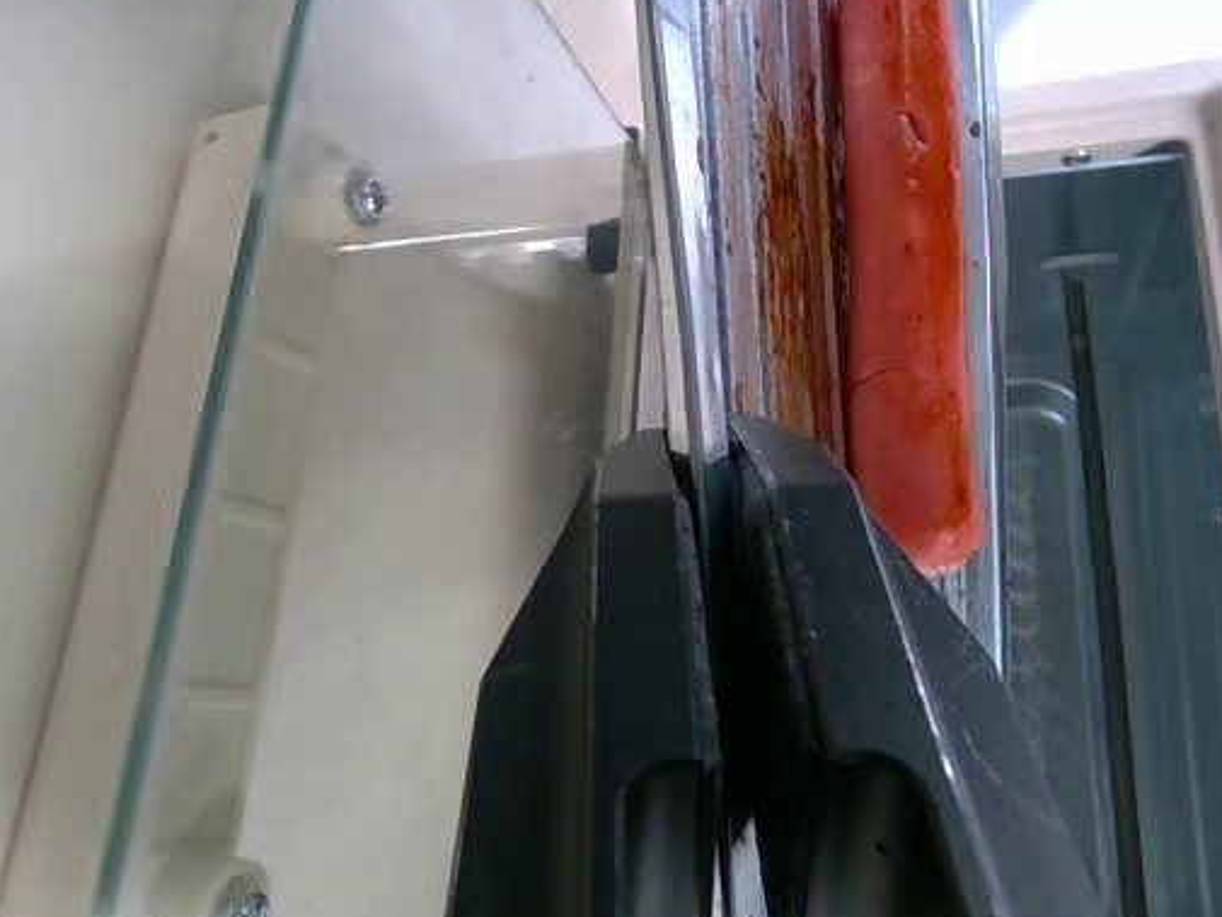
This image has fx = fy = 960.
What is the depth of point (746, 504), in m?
0.077
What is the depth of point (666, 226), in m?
0.081
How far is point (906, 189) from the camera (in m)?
0.131
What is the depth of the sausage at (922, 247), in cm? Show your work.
Physical size ≈ 1.5 cm
Edges: (851, 252), (964, 245)
Apparent size = √((964 - 851)² + (252 - 245)²) = 113 px
Depth = focal length × physical size / apparent size = 960 × 1.5 / 113 = 12.7 cm
